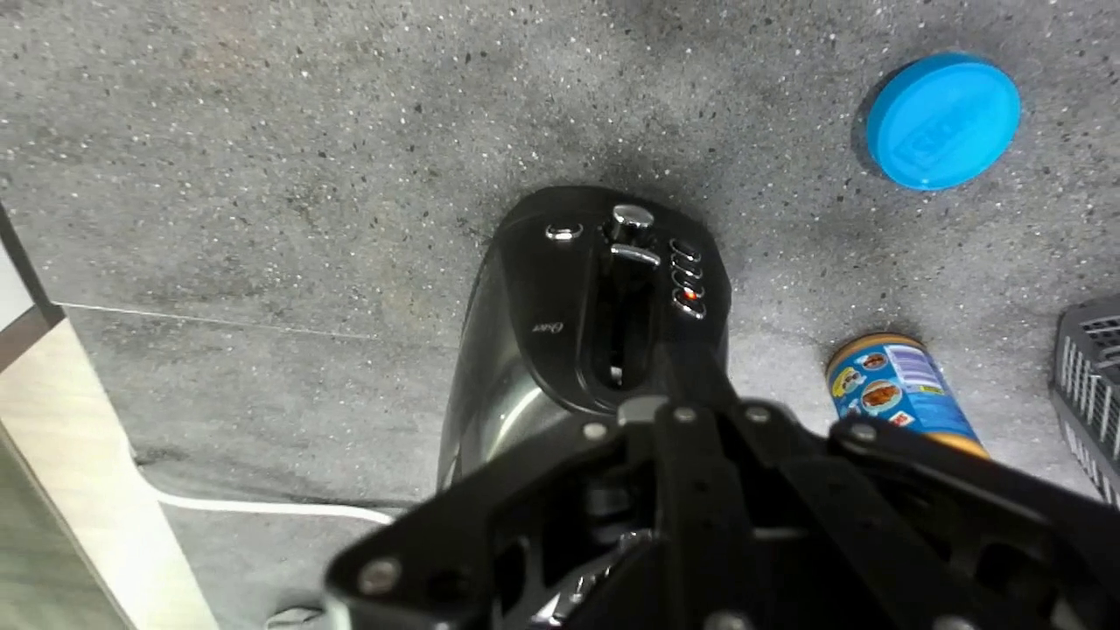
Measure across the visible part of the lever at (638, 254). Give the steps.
Real size ≈ 2.7 cm
Endpoints: (610, 248), (661, 260)
Size in pixels = √((661 - 610)² + (260 - 248)²) = 52 px
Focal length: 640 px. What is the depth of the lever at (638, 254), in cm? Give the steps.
Distance from the camera = focal length × real size / size in pixels = 640 × 2.7 / 52 = 33.2 cm
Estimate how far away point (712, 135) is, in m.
0.38
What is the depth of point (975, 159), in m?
0.36
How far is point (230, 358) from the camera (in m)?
0.51
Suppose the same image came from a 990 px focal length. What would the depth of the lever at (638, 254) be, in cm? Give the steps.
Distance from the camera = focal length × real size / size in pixels = 990 × 2.7 / 52 = 51.4 cm
